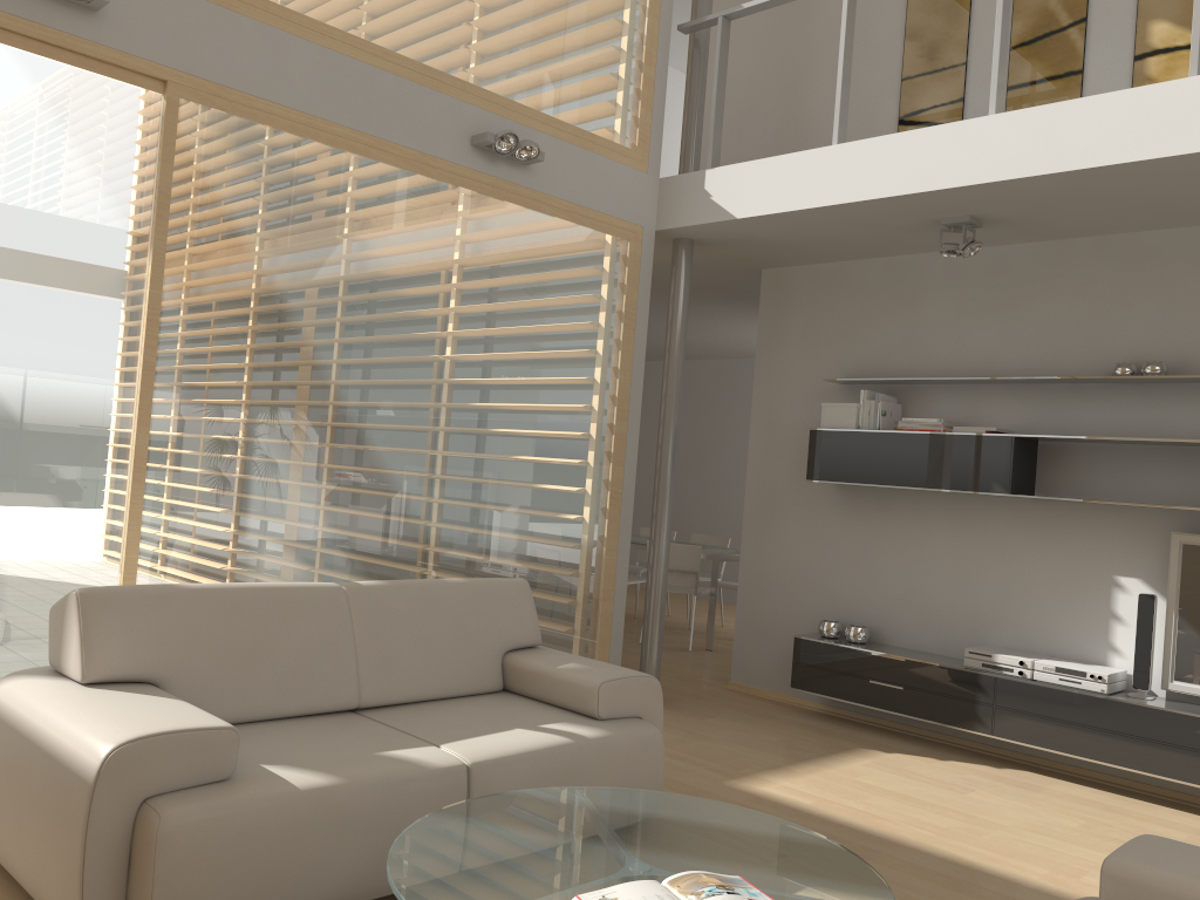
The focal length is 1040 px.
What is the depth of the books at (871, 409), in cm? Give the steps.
Edges: (870, 389), (868, 429)
Physical size ≈ 22.6 cm
Apparent size = √((870 - 868)² + (429 - 389)²) = 40 px
Depth = focal length × physical size / apparent size = 1040 × 22.6 / 40 = 587.6 cm
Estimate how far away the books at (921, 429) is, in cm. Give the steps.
Edges: (896, 427), (952, 429)
Physical size ≈ 30.5 cm
Apparent size = √((952 - 896)² + (429 - 427)²) = 56 px
Depth = focal length × physical size / apparent size = 1040 × 30.5 / 56 = 566.4 cm
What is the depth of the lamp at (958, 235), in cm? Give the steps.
Edges: (940, 243), (982, 243)
Physical size ≈ 20.8 cm
Apparent size = 982 - 940 = 42 px
Depth = focal length × physical size / apparent size = 1040 × 20.8 / 42 = 515.0 cm
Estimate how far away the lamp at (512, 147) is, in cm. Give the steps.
Edges: (472, 136), (543, 157)
Physical size ≈ 35.8 cm
Apparent size = √((543 - 472)² + (157 - 136)²) = 74 px
Depth = focal length × physical size / apparent size = 1040 × 35.8 / 74 = 503.1 cm
